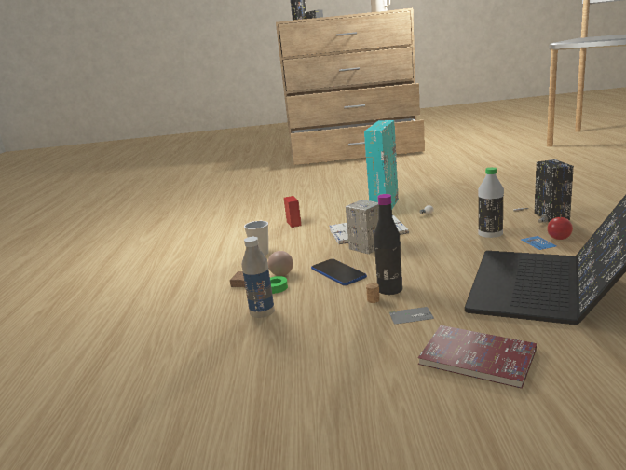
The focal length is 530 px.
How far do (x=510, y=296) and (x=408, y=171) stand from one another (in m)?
1.237

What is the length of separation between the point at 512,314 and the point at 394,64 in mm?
1900

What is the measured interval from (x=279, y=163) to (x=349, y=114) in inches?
17.13

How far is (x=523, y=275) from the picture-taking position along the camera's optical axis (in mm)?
1216

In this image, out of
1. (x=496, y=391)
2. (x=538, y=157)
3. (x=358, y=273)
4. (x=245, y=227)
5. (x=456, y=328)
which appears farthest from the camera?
(x=538, y=157)

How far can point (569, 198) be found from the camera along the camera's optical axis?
1.524 m

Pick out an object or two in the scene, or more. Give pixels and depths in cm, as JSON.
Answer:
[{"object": "card", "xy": [411, 315], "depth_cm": 112.4}, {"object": "box", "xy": [553, 188], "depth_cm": 150.9}, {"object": "phone", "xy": [339, 271], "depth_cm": 135.9}]

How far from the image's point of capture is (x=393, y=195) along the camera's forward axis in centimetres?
183.5

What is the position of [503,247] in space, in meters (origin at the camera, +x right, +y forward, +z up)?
(0.514, 1.412, -0.034)

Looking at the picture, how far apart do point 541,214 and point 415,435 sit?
1.031m

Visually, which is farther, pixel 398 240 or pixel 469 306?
pixel 398 240

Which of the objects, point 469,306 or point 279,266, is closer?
point 469,306

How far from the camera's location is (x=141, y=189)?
2.490 meters

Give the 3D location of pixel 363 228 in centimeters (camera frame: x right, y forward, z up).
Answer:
(14.0, 144.9, 1.9)

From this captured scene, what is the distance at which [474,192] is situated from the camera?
1905mm

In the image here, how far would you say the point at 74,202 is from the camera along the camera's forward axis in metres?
2.386

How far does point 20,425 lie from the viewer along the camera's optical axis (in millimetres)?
922

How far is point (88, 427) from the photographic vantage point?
0.897 meters
